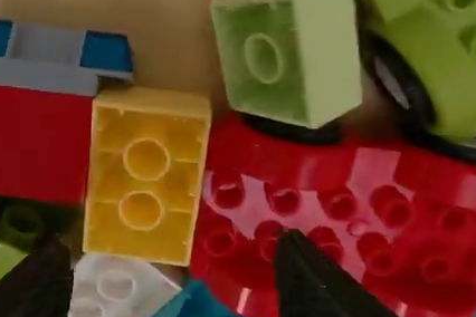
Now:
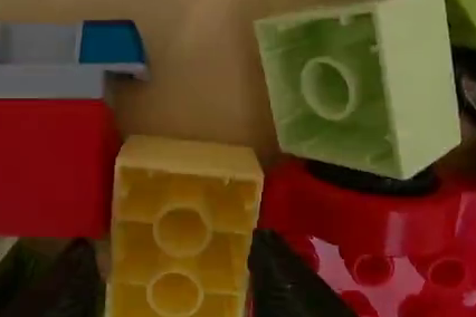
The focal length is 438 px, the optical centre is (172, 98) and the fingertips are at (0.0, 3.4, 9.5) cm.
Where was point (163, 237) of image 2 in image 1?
[132, 164]
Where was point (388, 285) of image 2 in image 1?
[297, 214]
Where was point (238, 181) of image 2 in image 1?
[191, 119]
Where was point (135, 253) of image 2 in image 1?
[109, 179]
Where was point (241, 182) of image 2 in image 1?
[194, 120]
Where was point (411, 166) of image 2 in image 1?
[319, 121]
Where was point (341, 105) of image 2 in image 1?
[273, 72]
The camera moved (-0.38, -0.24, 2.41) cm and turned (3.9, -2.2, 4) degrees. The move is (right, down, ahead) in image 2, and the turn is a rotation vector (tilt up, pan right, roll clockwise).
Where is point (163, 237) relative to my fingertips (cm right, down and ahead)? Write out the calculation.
In image 1: (132, 164)
Lens distortion: small
With the camera's turn undone = (132, 164) rotated by (-3.9, 2.2, -4) degrees = (154, 197)
Disparity in y = 197 − 237 = -40 px
Pixels from centre = 197 − 98 = 99 px
Depth = (focal length × move down − pixels from centre × move ahead) ÷ disparity = (438 × (-0.24) − 99 × 2.41) ÷ (-40) = (-105.12 − 238.59) ÷ (-40) = -343.71 ÷ (-40) = 8.6 cm
Right of the camera = (x − centre x) × depth ÷ focal length = (163 − 172) × 8.6 ÷ 438 = -0.2 cm
Down from the camera = (y − centre y) × depth ÷ focal length = (237 − 98) × 8.6 ÷ 438 = 2.7 cm
Offset = (right, down, depth) − fingertips = (-0.2, 2.7, 8.6) − (0.0, 3.4, 9.5) = (-0.2, -0.7, -0.9) cm
If I closed now, would that point be between the fingertips? maybe
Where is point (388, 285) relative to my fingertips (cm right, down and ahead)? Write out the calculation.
In image 1: (297, 214)
Lens distortion: small
With the camera's turn undone = (297, 214) rotated by (-3.9, 2.2, -4) degrees = (327, 238)
Disparity in x = 327 − 388 = -61 px
Pixels from centre = 327 − 172 = 155 px
Depth = (focal length × move right − pixels from centre × move ahead) ÷ disparity = (438 × (-0.38) − 155 × 2.41) ÷ (-61) = (-166.44 − 373.55) ÷ (-61) = -539.99 ÷ (-61) = 8.9 cm
Right of the camera = (x − centre x) × depth ÷ focal length = (388 − 172) × 8.9 ÷ 438 = 4.4 cm
Down from the camera = (y − centre y) × depth ÷ focal length = (285 − 98) × 8.9 ÷ 438 = 3.8 cm
Offset = (right, down, depth) − fingertips = (4.4, 3.8, 8.9) − (0.0, 3.4, 9.5) = (4.4, 0.4, -0.6) cm
If I closed now, would that point be between the fingertips? maybe
